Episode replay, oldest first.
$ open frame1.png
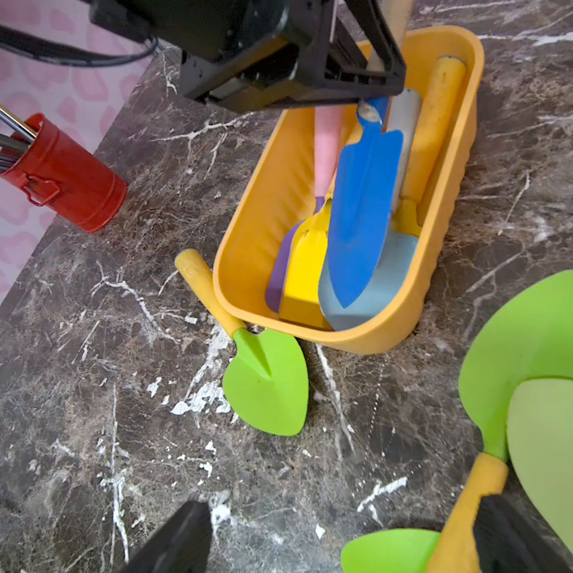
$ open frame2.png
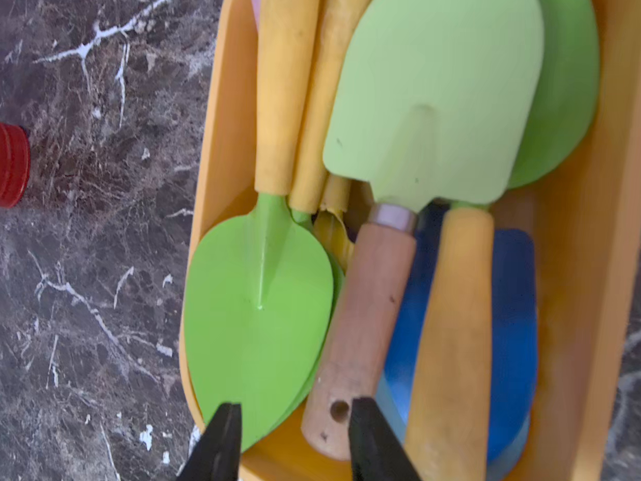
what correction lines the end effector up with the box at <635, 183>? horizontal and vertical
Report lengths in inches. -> 3.7 right, 2.1 up
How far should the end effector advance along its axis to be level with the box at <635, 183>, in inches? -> 1.1
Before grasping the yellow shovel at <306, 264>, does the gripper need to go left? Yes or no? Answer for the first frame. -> Yes
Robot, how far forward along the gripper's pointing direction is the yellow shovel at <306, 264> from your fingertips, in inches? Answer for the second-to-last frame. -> 8.7
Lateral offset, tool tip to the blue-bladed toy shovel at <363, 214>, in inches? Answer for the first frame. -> 0.6 right
